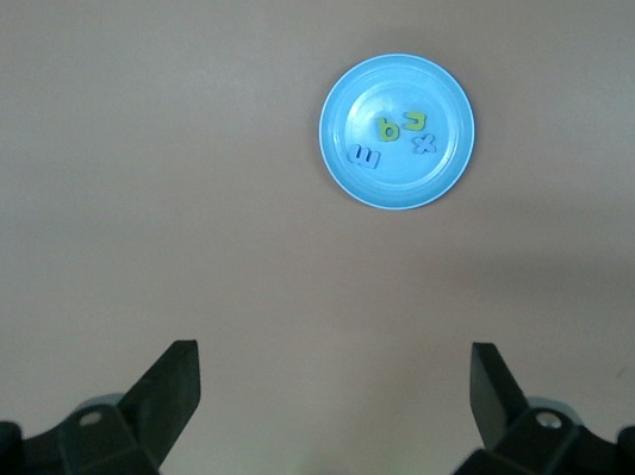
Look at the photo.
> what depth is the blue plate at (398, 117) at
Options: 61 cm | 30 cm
61 cm
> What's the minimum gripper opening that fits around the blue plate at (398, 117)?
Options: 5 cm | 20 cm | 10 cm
20 cm
